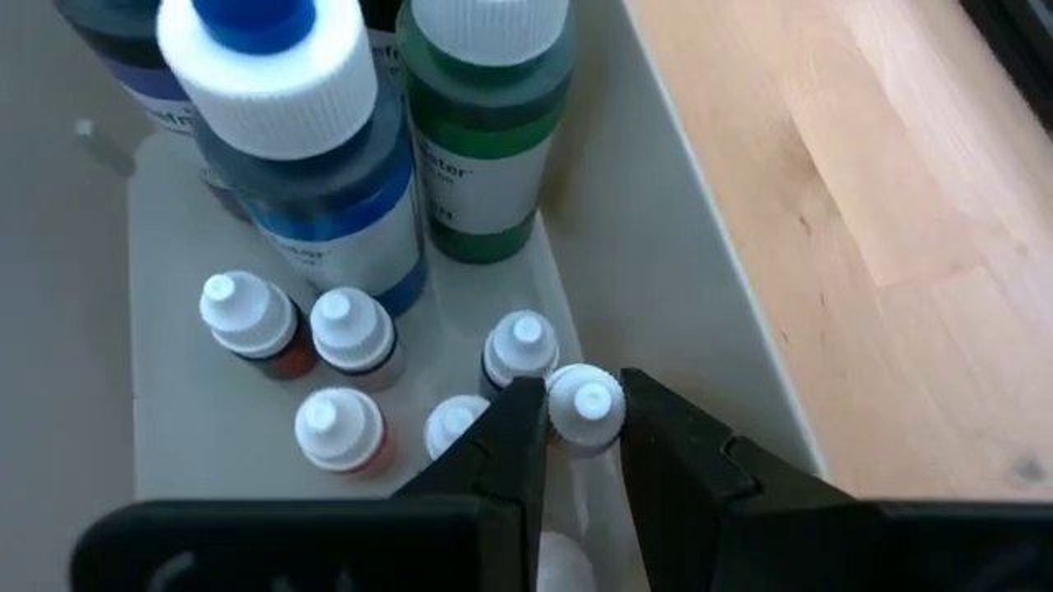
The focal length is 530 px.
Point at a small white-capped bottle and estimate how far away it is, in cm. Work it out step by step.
Position in the image: (352, 328)
Edge pixels: (332, 365), (385, 312)
Size in pixels = √((385 − 332)² + (365 − 312)²) = 75 px
True size ≈ 1.7 cm
Distance = focal length × true size / size in pixels = 530 × 1.7 / 75 = 12.0 cm
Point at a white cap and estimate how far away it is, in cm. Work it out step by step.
Position in the image: (242, 305)
Edge pixels: (202, 291), (290, 338)
Size in pixels = √((290 − 202)² + (338 − 291)²) = 100 px
True size ≈ 2.2 cm
Distance = focal length × true size / size in pixels = 530 × 2.2 / 100 = 11.7 cm
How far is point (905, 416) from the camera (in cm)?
17.0
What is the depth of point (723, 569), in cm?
5.9
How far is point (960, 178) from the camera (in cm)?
20.7
